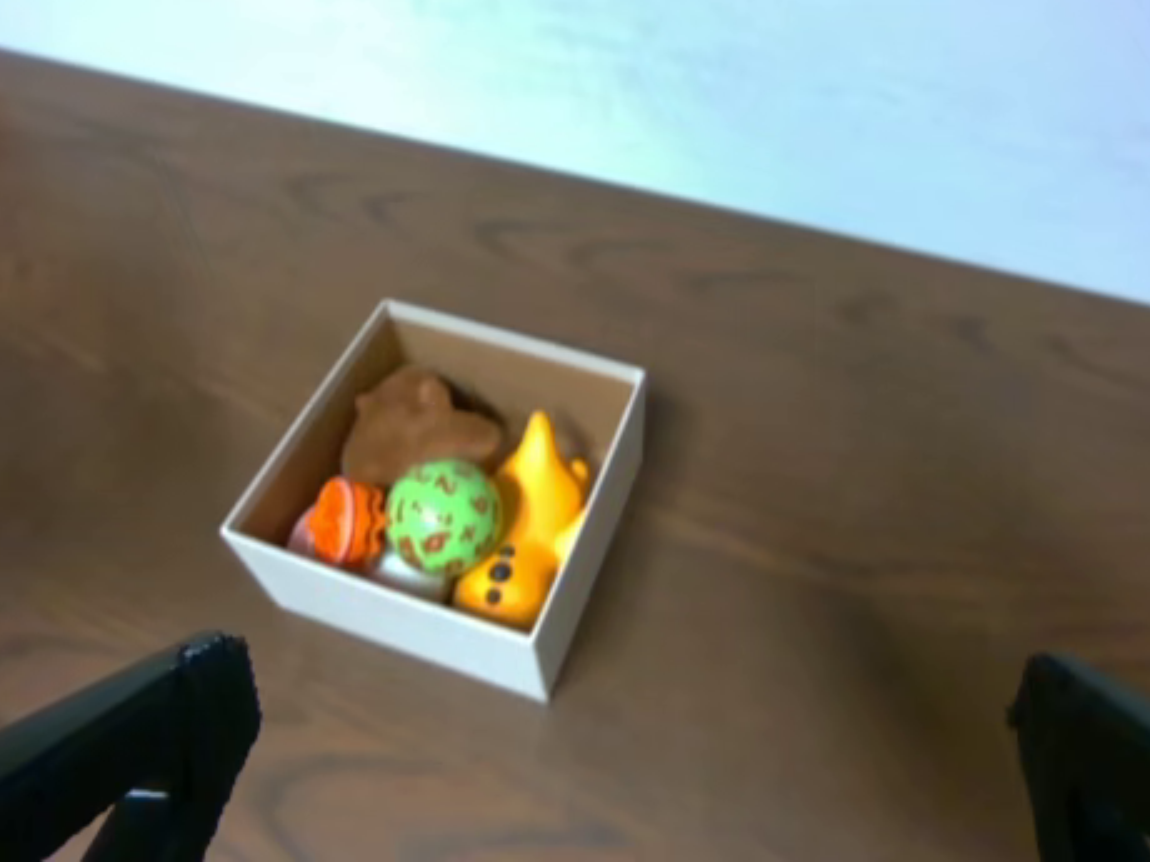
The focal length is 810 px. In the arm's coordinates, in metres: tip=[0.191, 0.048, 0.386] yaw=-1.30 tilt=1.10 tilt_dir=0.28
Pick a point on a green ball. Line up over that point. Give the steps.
Green ball: pixel (443, 503)
Where the gripper would land: below the image
Gap right in the image: about -0.106 m
Gap up in the image: about 0.199 m
Image right, in the arm's axes = (cos(yaw), sin(yaw)) = (cos(-1.30), sin(-1.30)) = (0.267, -0.964)
Image up, in the arm's axes = (-sin(yaw), cos(yaw)) = (0.964, 0.267)
Move = gap right * image right + gap up * image up = -0.106 * (0.267, -0.964) + 0.199 * (0.964, 0.267) = (0.164, 0.155) m
New position = tip + move = (0.191, 0.048) + (0.164, 0.155) = (0.355, 0.203) m
Length of the move = sqrt(0.164^2 + 0.155^2) = 0.226 m
Lined up before the move (within 0.02 m)? 0.226 >= 0.02, so no
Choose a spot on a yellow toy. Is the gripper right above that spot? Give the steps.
Yellow toy: pixel (543, 485)
Where the gripper would land: below the image
Gap right in the image: about -0.061 m
Gap up in the image: about 0.241 m
Image right, in the arm's axes = (cos(yaw), sin(yaw)) = (cos(-1.30), sin(-1.30)) = (0.267, -0.964)
Image up, in the arm's axes = (-sin(yaw), cos(yaw)) = (0.964, 0.267)
Move = gap right * image right + gap up * image up = -0.061 * (0.267, -0.964) + 0.241 * (0.964, 0.267) = (0.216, 0.123) m
New position = tip + move = (0.191, 0.048) + (0.216, 0.123) = (0.407, 0.171) m
Length of the move = sqrt(0.216^2 + 0.123^2) = 0.249 m
Lined up (within 0.02 m)? 0.249 >= 0.02, so no
